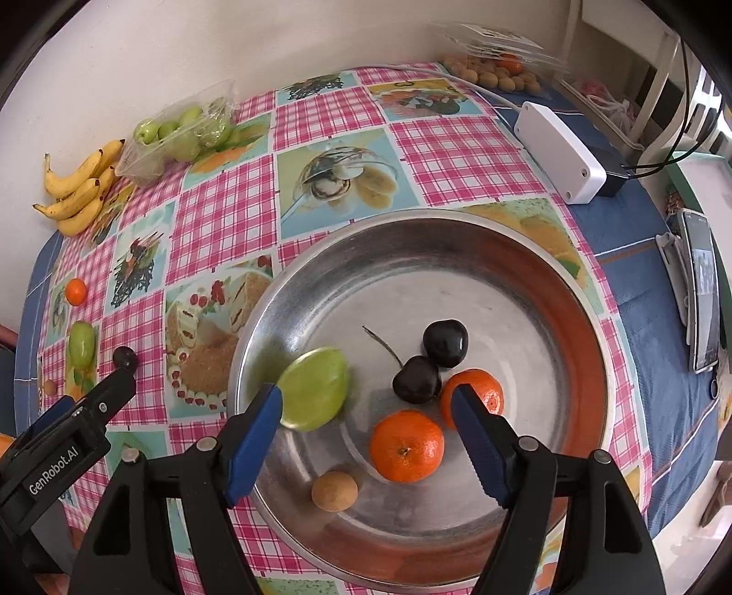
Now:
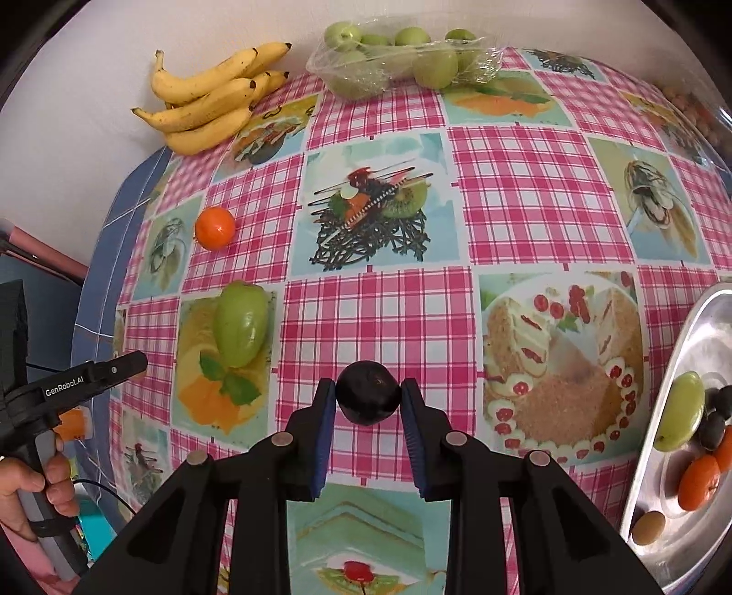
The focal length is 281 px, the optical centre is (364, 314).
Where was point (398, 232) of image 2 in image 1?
[142, 277]
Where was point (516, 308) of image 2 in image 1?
[181, 306]
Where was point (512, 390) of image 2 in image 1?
[178, 358]
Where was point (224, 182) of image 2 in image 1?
[85, 258]
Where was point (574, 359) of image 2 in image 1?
[213, 331]
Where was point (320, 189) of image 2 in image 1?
[119, 257]
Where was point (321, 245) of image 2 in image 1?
[115, 293]
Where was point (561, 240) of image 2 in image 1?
[217, 251]
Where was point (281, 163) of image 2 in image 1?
[108, 242]
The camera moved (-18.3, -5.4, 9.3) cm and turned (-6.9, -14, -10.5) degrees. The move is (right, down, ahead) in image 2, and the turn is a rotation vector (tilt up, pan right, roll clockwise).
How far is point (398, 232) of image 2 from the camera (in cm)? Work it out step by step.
In image 1: (142, 277)
Lens distortion: too large to triangulate
Depth by eye ≈ 17.4 cm
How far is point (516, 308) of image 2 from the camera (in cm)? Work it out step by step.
In image 1: (181, 306)
Lens distortion: too large to triangulate
Depth by eye ≈ 14.1 cm
